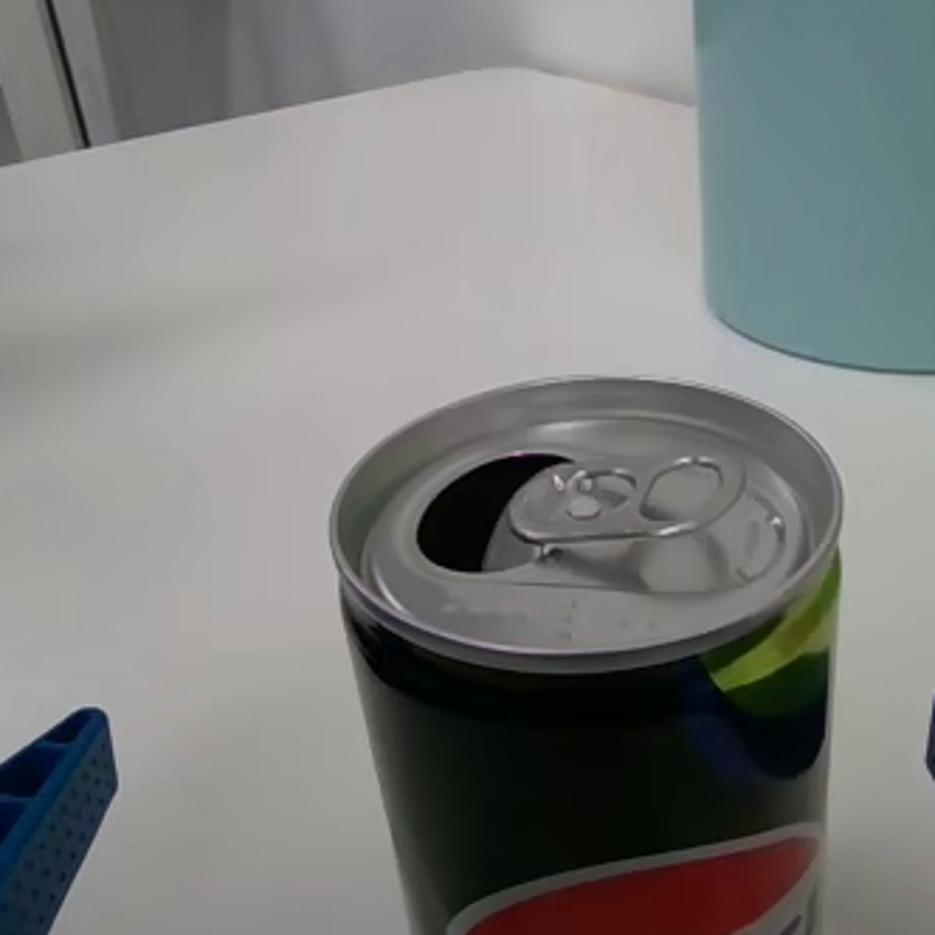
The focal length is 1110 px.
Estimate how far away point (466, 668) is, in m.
0.096
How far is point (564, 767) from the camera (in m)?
0.097
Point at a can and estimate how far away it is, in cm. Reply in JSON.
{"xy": [595, 694], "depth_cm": 9.4}
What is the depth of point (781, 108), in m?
0.332
